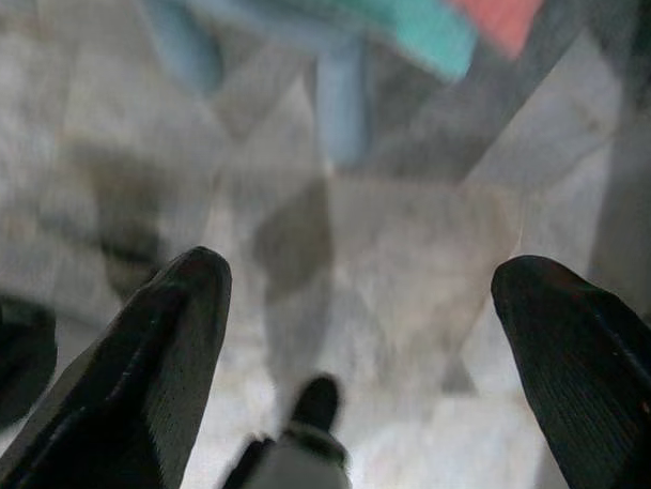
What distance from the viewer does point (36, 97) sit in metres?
0.69

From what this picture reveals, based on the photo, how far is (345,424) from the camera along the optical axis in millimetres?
633

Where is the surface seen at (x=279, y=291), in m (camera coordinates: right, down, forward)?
(-0.069, 0.071, 0.653)

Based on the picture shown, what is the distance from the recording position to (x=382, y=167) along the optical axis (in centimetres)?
67.7

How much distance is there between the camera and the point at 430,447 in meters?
0.63

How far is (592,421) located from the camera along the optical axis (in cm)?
6.6

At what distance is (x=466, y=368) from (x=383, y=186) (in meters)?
0.30

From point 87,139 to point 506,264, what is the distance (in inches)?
28.83

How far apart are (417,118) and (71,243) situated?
56.7 cm

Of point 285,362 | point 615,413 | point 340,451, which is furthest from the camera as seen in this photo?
point 285,362

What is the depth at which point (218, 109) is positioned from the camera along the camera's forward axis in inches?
26.91

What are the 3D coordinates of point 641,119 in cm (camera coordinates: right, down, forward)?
(54.6, -21.6, 73.9)

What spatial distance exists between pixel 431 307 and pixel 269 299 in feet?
0.80

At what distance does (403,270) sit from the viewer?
2.166 ft

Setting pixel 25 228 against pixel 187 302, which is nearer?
pixel 187 302

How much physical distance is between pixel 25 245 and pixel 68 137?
0.18m

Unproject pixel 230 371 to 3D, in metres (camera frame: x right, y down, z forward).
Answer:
(-0.140, 0.187, 0.638)

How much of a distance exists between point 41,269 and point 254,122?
389mm

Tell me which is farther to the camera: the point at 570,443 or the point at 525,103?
the point at 525,103

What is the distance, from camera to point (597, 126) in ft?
2.36

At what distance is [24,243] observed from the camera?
0.65 metres

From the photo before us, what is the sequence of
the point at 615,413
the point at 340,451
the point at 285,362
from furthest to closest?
the point at 285,362 → the point at 340,451 → the point at 615,413

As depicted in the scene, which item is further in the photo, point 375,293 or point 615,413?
point 375,293
